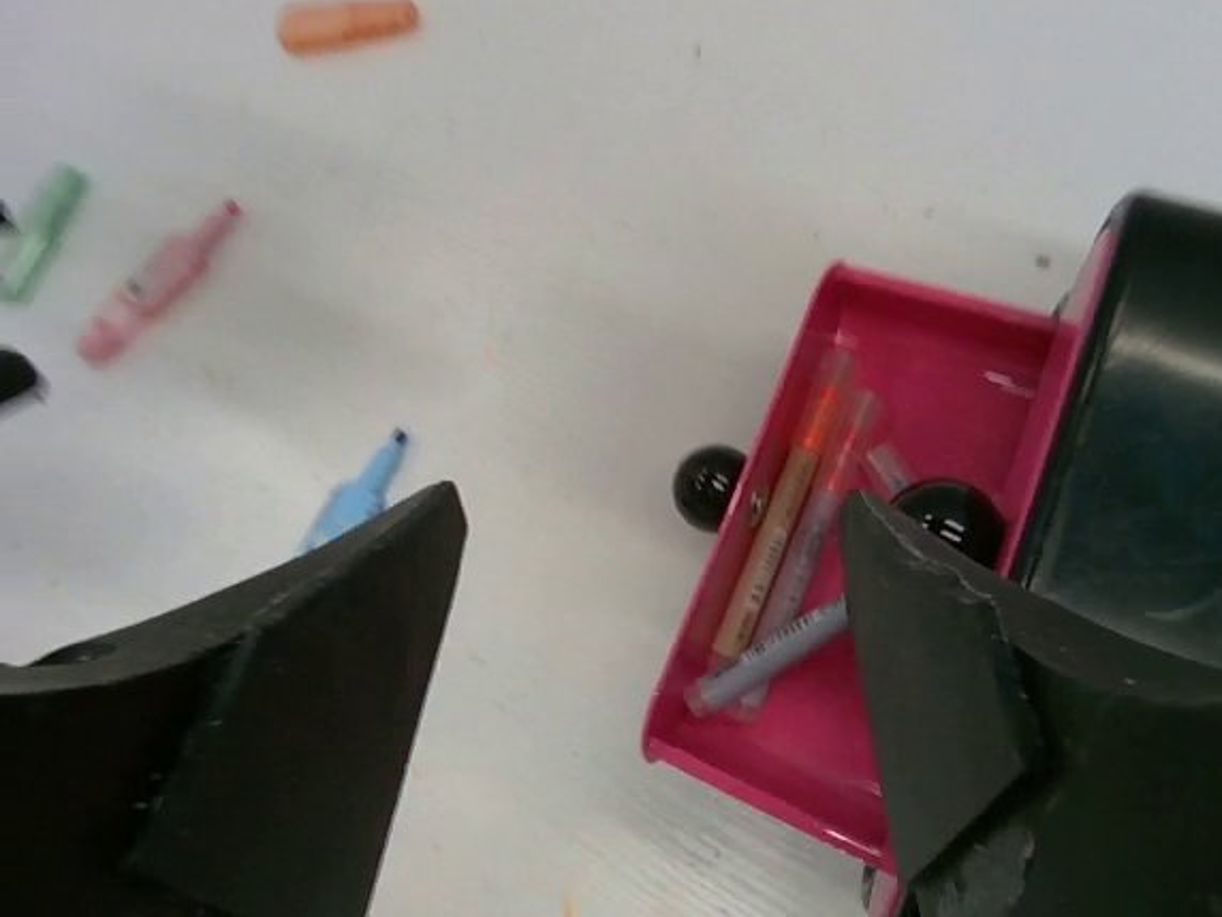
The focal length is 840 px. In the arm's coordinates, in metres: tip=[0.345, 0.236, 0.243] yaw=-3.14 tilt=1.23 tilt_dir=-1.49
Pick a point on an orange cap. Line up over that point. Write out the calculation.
Orange cap: pixel (347, 24)
Where the gripper would land: (750, 599)
Error right in the image ≈ -0.234 m
Error up in the image ≈ 0.332 m
Image right, in the arm's axes = (cos(yaw), sin(yaw)) = (cos(-3.14), sin(-3.14)) = (-1.000, -0.002)
Image up, in the arm's axes = (-sin(yaw), cos(yaw)) = (0.002, -1.000)
Move = error right · image right + error up · image up = -0.234 · (-1.000, -0.002) + 0.332 · (0.002, -1.000) = (0.235, -0.332) m
New position = tip + move = (0.345, 0.236) + (0.235, -0.332) = (0.580, -0.096) m
Length of the move = √(0.235² + (-0.332)²) = 0.407 m
Lined up to begin with (within 0.02 m)? 0.407 ≥ 0.02, so no
